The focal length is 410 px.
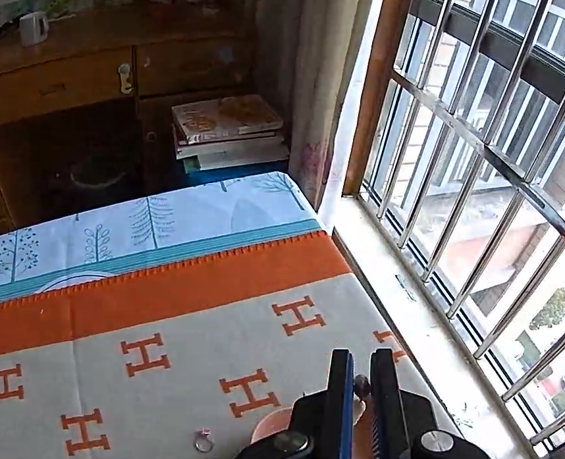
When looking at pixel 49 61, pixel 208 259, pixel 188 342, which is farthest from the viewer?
pixel 49 61

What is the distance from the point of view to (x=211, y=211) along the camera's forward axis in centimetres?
56.8

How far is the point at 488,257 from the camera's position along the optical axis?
0.723 metres

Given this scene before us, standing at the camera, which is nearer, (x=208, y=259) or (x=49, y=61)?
(x=208, y=259)

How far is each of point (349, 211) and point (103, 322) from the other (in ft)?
2.758

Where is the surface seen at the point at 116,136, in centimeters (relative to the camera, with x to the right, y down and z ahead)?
(-56.4, -31.3, 126.3)

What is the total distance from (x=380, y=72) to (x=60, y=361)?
89.7 cm

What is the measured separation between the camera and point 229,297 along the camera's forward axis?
0.457 m

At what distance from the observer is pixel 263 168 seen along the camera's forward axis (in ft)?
3.274

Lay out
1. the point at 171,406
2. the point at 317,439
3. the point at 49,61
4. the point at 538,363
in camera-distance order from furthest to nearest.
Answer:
1. the point at 49,61
2. the point at 538,363
3. the point at 171,406
4. the point at 317,439

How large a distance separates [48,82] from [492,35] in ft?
3.540

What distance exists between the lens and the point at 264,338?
16.60 inches

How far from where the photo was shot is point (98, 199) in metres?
1.314

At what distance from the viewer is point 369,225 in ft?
3.640

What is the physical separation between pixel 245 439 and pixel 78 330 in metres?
0.223

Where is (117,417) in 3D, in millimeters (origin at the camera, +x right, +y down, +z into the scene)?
(-168, 175, 342)

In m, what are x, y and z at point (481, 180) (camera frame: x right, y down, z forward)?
(0.385, -0.103, 0.723)

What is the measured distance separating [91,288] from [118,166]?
3.099 ft

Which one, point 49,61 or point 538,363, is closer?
point 538,363

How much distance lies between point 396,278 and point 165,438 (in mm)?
756

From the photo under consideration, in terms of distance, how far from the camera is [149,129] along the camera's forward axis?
113.6 centimetres

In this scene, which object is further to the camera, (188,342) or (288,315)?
(288,315)

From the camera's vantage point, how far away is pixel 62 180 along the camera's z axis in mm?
1294
